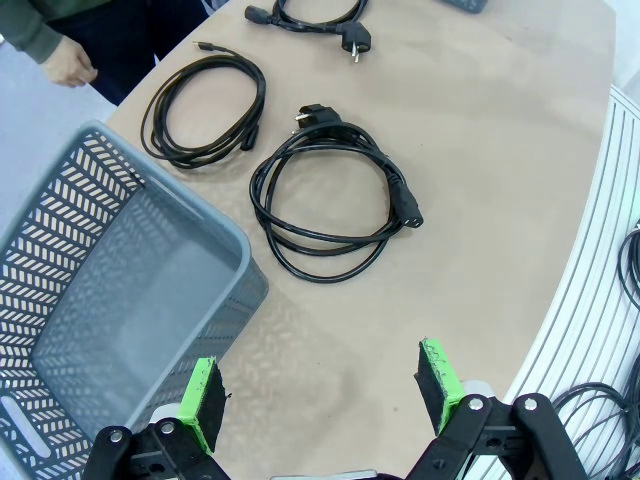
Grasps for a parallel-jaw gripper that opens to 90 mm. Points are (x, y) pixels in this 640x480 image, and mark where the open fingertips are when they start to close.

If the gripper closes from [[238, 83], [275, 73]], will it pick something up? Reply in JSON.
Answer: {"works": true}

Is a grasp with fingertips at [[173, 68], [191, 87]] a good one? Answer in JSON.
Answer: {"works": true}

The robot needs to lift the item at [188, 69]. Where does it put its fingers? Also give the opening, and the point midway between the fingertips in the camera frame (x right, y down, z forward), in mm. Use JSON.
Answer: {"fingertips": [[147, 140], [172, 125]], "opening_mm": 37, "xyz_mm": [-206, -155, 394]}

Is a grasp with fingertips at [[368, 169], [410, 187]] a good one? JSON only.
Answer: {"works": false, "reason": "slips"}

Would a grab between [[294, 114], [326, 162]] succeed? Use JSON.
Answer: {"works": true}

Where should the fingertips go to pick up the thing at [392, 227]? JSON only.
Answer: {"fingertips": [[264, 146], [301, 181]]}

